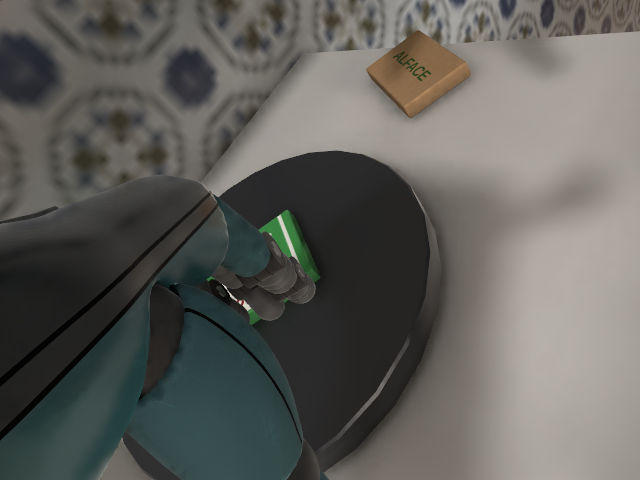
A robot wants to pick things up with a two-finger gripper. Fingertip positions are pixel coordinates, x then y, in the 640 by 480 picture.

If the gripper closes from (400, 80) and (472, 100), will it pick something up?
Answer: No

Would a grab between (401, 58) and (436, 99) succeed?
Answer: No

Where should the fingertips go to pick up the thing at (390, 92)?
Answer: [[377, 103], [455, 46]]

